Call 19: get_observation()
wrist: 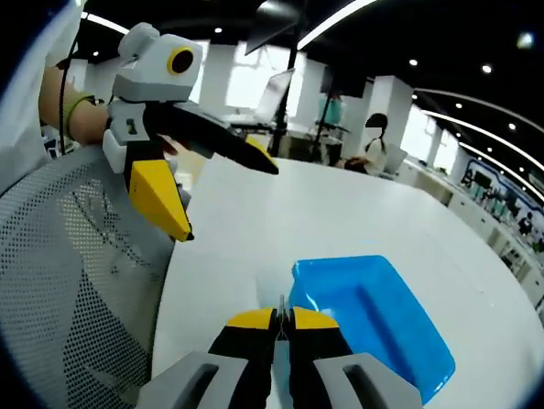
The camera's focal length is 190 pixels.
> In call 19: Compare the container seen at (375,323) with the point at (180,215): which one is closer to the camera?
point at (180,215)
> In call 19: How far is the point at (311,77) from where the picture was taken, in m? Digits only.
3.491
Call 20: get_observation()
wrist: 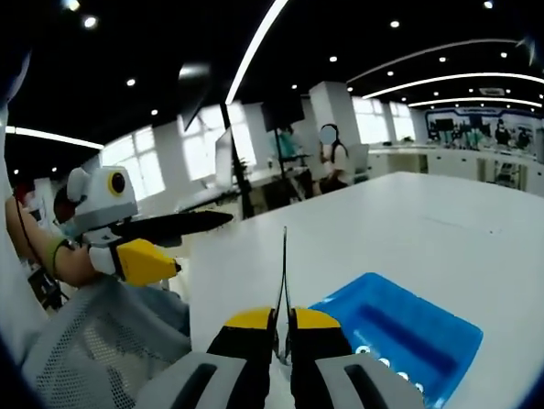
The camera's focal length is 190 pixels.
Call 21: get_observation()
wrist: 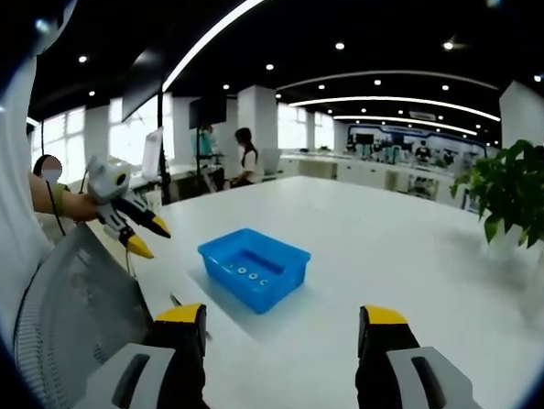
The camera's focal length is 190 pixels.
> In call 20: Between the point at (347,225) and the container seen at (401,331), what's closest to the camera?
container seen at (401,331)
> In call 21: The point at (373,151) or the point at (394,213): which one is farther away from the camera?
point at (373,151)
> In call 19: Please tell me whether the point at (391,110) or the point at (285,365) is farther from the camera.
point at (391,110)
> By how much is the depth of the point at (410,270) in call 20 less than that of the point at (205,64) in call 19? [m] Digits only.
2.832
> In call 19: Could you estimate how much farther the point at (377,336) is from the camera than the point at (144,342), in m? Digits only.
0.030
